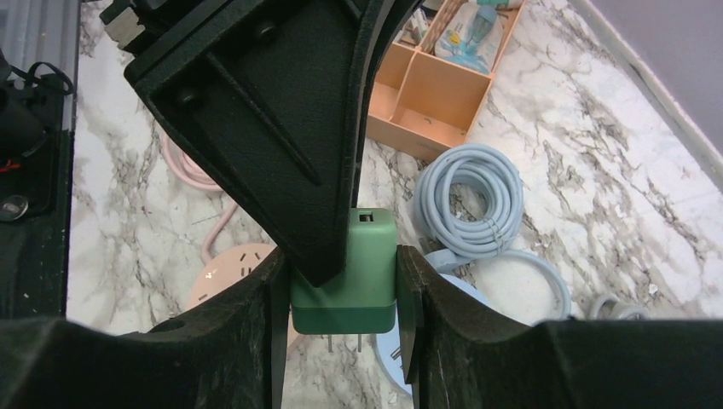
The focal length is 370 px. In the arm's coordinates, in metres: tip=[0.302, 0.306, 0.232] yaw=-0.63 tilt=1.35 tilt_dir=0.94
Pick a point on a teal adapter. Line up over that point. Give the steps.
Teal adapter: pixel (347, 307)
Spot straight below the gripper: (347, 252)
Offset right in the image ≈ 0.000 m
Offset up in the image ≈ -0.021 m
Image right, in the arm's axes = (cos(yaw), sin(yaw)) = (cos(-0.63), sin(-0.63)) = (0.808, -0.589)
Image up, in the arm's axes = (-sin(yaw), cos(yaw)) = (0.589, 0.808)
Move = offset right × image right + offset up × image up = 0.000 × (0.808, -0.589) + (-0.021) × (0.589, 0.808) = (-0.012, -0.017) m
Goal = tip + move = (0.302, 0.306) + (-0.012, -0.017) = (0.290, 0.289) m
Length of the move = √((-0.012)² + (-0.017)²) = 0.021 m
Lined up to begin with (within 0.02 m)? 0.021 ≥ 0.02, so no
